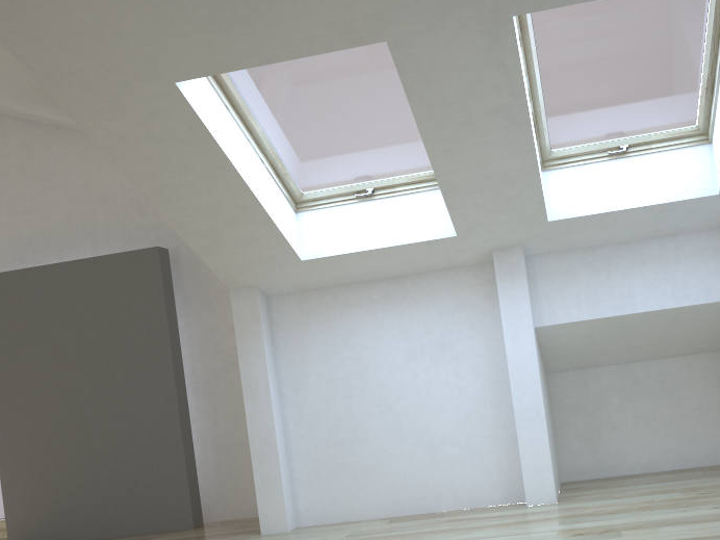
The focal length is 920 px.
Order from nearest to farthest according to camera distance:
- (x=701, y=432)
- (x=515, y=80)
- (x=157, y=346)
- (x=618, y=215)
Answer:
(x=515, y=80)
(x=618, y=215)
(x=701, y=432)
(x=157, y=346)

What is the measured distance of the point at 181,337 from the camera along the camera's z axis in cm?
769

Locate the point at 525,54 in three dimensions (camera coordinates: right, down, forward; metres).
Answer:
(0.89, -1.14, 5.01)

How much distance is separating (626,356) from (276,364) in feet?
8.43

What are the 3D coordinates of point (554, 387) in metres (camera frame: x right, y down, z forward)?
(1.48, 0.89, 6.93)

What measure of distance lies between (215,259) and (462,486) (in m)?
2.25

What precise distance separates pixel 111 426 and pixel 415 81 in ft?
13.7

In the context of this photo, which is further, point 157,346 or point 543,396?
point 157,346

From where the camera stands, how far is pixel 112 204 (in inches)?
313

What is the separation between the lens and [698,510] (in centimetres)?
487

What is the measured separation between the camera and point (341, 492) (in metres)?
6.39

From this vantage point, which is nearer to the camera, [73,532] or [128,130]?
[128,130]

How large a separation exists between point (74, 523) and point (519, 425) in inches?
149

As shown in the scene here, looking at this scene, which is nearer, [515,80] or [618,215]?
[515,80]

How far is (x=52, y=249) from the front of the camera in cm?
804

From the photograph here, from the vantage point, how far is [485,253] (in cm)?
618

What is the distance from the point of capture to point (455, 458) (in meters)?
6.22

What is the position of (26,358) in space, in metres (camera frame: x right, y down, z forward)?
(-2.69, 0.73, 7.66)

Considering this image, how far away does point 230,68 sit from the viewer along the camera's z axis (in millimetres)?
4544

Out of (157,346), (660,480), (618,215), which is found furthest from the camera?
(157,346)

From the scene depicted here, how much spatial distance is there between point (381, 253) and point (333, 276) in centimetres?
45

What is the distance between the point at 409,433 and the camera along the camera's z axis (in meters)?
6.32

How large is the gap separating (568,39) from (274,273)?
251 cm
